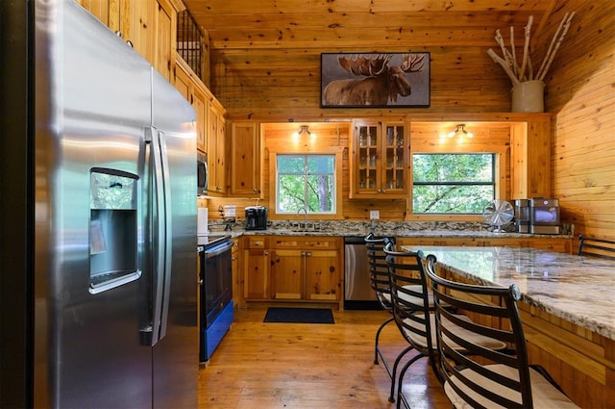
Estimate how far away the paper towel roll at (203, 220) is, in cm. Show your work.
Edges: (202, 206), (202, 235)
Actual size ≈ 28.8 cm
Size in the image = 235 - 206 = 29 px
Focal length ≈ 310 px
Distance from the camera = focal length × actual size / size in the image = 310 × 28.8 / 29 = 307.9 cm
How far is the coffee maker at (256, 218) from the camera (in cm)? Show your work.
Edges: (256, 206), (256, 230)
Actual size ≈ 30.2 cm
Size in the image = 230 - 206 = 24 px
Distance from the camera = focal length × actual size / size in the image = 310 × 30.2 / 24 = 390.1 cm
